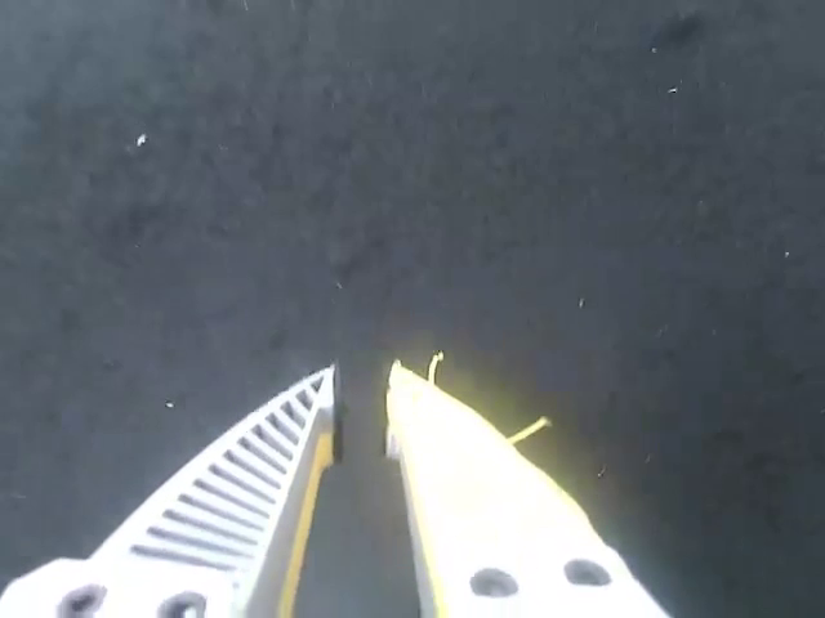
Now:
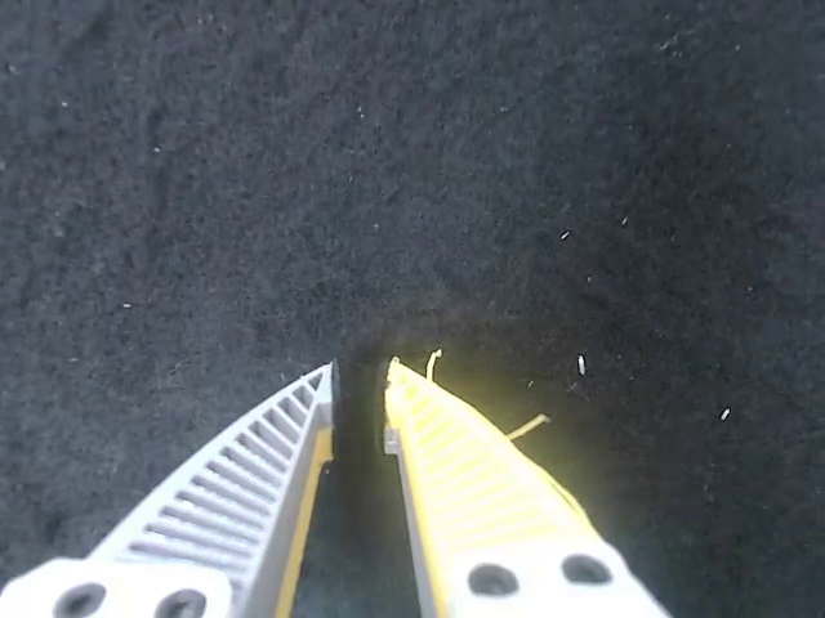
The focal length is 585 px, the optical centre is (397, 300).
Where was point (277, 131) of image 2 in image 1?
hidden
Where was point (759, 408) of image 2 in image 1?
out of view
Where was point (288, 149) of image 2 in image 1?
hidden
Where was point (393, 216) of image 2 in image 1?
hidden
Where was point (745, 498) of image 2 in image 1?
out of view
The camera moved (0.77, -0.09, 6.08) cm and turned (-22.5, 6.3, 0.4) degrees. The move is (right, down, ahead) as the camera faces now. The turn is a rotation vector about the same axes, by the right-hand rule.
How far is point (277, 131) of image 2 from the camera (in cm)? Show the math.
Same point in image 1: hidden, so can't triangulate
Depth ≈ 13.9 cm
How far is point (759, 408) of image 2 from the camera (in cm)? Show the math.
Same point in image 1: out of view, so can't triangulate
Depth ≈ 14.0 cm
